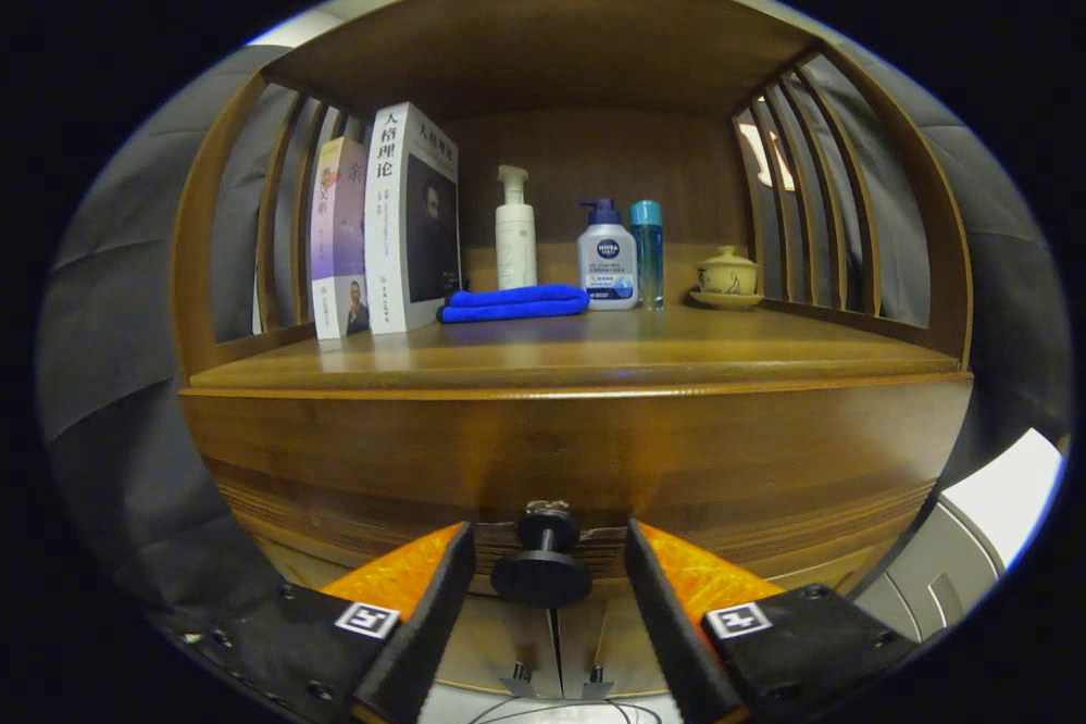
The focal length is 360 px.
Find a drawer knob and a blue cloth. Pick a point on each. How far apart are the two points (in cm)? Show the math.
Drawer knob: pixel (541, 570), depth ≈ 11.3 cm
Blue cloth: pixel (515, 309), depth ≈ 30.4 cm
Gap in the image plane ≈ 15.8 cm
Depth gap = 30.4 − 11.3 = 19.1 cm
Distance = √(gap in the image plane² + depth gap²) = √(15.8² + 19.1²) = 24.8 cm
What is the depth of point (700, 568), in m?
0.10
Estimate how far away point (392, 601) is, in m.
0.08
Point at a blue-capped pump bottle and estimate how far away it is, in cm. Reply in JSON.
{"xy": [607, 254], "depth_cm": 32.9}
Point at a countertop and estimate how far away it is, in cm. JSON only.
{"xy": [572, 358], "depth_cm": 15.7}
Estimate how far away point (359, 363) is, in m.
0.17
